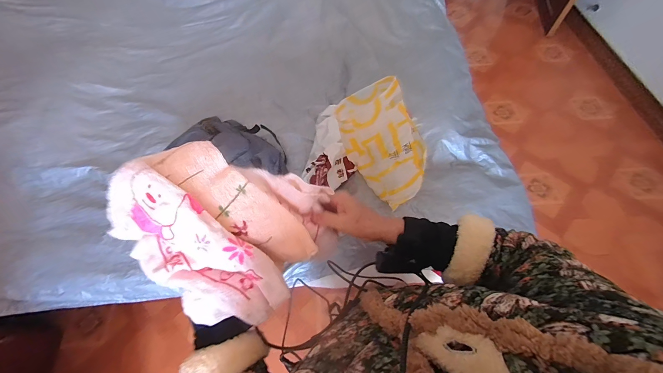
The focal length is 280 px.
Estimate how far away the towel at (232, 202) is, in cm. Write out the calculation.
Endpoints: (175, 148), (309, 258)
Actual size ≈ 24.8 cm
Size in pixels = √((309 - 175)² + (258 - 148)²) = 173 px
Distance = focal length × actual size / size in pixels = 280 × 24.8 / 173 = 40.1 cm
